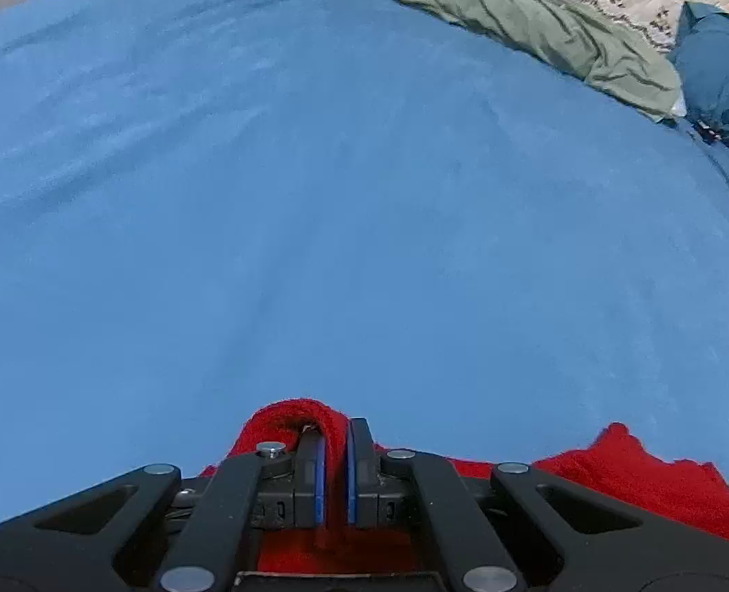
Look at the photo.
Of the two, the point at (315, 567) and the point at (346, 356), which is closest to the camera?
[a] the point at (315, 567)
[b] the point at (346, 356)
a
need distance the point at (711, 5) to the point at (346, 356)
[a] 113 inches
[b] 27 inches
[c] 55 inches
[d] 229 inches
c
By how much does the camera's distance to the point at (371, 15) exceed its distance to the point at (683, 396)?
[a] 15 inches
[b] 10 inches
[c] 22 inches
a
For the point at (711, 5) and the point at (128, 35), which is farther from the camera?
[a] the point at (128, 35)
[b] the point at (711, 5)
b
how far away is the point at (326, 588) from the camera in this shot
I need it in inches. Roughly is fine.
2 inches
